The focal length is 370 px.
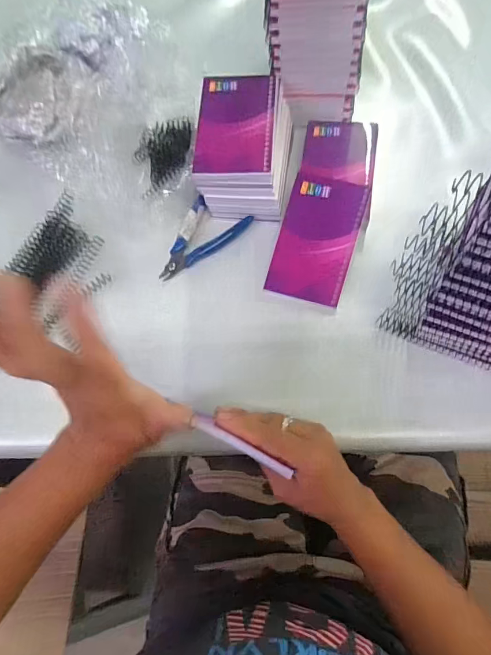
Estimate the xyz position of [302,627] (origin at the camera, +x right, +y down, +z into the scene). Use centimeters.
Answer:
(4.7, 24.4, 27.2)

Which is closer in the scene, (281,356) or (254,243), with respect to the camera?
(281,356)

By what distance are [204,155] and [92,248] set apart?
0.163 metres

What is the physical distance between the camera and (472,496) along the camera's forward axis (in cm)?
84.1

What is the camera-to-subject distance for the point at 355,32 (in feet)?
1.307

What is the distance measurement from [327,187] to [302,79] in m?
0.129

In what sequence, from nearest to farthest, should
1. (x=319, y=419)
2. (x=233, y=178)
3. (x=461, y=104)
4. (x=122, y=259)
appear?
(x=319, y=419) → (x=233, y=178) → (x=122, y=259) → (x=461, y=104)

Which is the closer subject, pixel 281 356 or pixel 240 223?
pixel 281 356

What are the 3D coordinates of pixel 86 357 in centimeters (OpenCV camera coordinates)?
(-8.3, 1.7, 20.2)

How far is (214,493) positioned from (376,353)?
0.889 ft

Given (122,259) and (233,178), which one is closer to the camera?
(233,178)

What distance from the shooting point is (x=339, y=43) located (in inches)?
16.11

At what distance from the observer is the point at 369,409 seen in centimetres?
35.1

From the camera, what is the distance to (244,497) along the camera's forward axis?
0.451 meters

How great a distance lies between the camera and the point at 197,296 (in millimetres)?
414

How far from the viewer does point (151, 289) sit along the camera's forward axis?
42.0 cm

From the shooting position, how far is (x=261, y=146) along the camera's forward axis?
0.404 m

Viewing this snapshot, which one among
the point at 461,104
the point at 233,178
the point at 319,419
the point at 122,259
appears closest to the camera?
the point at 319,419

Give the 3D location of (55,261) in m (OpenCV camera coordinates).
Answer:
(-0.212, -0.071, 0.449)

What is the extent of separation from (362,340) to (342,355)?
25 mm

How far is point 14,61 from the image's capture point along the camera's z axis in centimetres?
48.4

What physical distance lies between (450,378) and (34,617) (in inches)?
21.91

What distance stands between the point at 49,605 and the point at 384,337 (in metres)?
0.525
